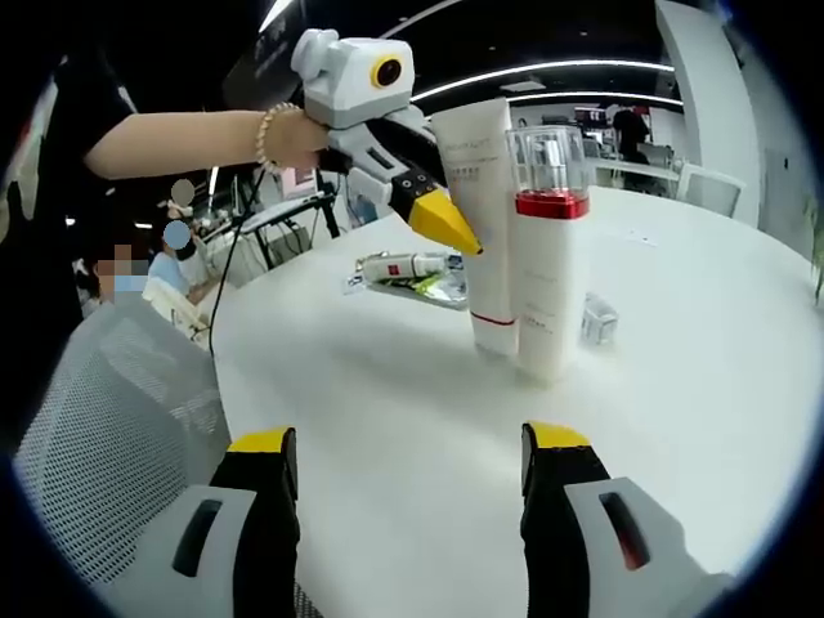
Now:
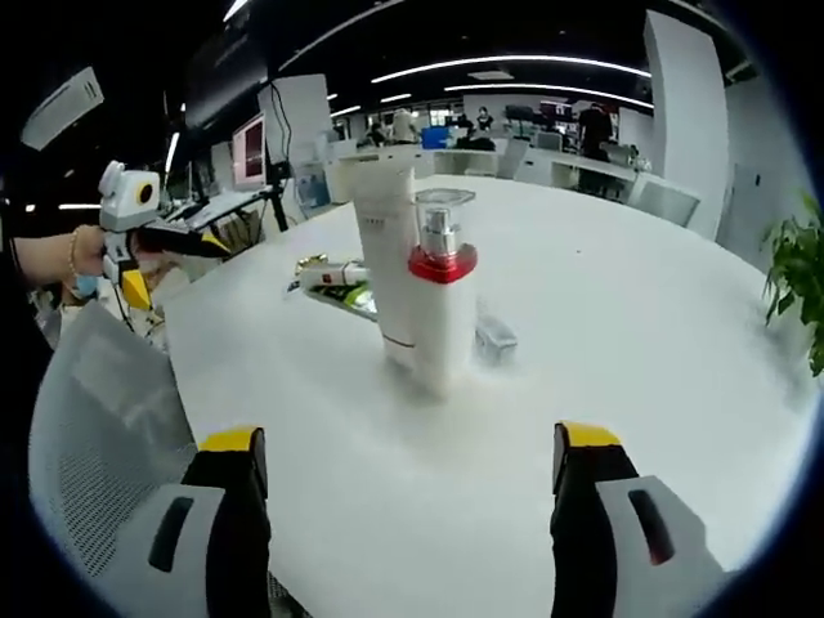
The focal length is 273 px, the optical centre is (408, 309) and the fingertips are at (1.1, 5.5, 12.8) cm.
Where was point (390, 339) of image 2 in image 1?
[483, 318]
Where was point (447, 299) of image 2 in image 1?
[566, 242]
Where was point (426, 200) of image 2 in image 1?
[532, 129]
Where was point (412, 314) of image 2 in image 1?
[514, 277]
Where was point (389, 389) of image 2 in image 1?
[481, 378]
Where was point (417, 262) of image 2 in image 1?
[527, 199]
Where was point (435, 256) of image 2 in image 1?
[548, 192]
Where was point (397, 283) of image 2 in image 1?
[494, 241]
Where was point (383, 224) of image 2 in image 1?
[477, 173]
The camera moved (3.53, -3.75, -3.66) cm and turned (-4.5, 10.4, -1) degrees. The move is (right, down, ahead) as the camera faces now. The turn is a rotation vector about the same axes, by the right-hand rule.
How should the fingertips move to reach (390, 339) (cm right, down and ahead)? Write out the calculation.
In image 1: (483, 318)
Lens distortion: small
Without the rotation = (483, 318) rotated by (4.5, -10.4, 1) degrees = (432, 297)
Disparity in x = 432 − 390 = 42 px
Pixels from centre = 432 − 408 = 24 px
Depth = (focal length × move right − pixels from centre × move ahead) / disparity = (273 × 3.53 − 24 × (-3.66)) / 42 = (963.69 − (-87.84)) / 42 = 1051.53 / 42 = 25.0 cm
Right of the camera = (x − centre x) × depth / focal length = (390 − 408) × 25.0 / 273 = -1.6 cm
Down from the camera = (y − centre y) × depth / focal length = (339 − 309) × 25.0 / 273 = 2.7 cm
Offset = (right, down, depth) − fingertips = (-1.6, 2.7, 25.0) − (1.1, 5.5, 12.8) = (-2.7, -2.8, 12.2) cm
Is that point where the fingertips would close? no
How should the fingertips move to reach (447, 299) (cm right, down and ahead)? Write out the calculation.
In image 1: (566, 242)
Lens distortion: too large to triangulate
Depth ≈ 16.7 cm
Right of the camera = (x − centre x) × depth / focal length = (447 − 408) × 16.7 / 273 = 2.4 cm
Down from the camera = (y − centre y) × depth / focal length = (299 − 309) × 16.7 / 273 = -0.6 cm
Offset = (right, down, depth) − fingertips = (2.4, -0.6, 16.7) − (1.1, 5.5, 12.8) = (1.3, -6.1, 3.9) cm
Is that point where the fingertips would close? no
